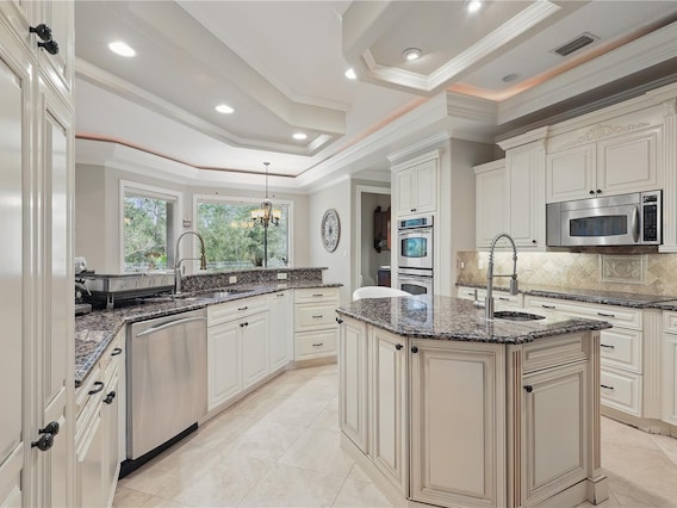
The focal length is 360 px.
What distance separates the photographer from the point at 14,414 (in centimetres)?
71

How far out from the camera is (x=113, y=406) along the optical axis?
1939 mm

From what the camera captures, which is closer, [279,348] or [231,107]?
[231,107]

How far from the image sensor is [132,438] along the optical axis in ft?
7.10

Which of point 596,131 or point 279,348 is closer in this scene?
point 596,131

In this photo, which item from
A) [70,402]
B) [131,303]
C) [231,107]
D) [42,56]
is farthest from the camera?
[231,107]

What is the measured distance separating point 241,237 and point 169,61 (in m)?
4.89

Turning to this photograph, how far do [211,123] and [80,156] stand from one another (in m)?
2.48

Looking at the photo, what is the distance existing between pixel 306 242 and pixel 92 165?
3784 mm

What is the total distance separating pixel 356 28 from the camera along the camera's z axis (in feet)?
7.31

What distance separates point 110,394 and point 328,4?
2432mm

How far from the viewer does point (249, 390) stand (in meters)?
3.43

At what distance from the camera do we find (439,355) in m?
1.73

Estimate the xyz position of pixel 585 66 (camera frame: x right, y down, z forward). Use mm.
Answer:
(1996, -1514, 2917)

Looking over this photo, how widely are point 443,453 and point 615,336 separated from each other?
1934 mm

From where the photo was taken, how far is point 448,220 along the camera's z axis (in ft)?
13.3

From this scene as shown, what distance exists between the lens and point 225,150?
17.5ft

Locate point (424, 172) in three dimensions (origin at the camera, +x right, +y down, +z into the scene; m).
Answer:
(1.02, -0.96, 4.29)

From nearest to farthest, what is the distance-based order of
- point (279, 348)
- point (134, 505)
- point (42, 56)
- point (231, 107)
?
point (42, 56) → point (134, 505) → point (231, 107) → point (279, 348)

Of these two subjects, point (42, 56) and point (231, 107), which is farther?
point (231, 107)

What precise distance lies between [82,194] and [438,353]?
5240 millimetres

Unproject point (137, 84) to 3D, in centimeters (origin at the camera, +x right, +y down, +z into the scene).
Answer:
(-149, -126, 272)

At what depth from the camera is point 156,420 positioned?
2338 millimetres
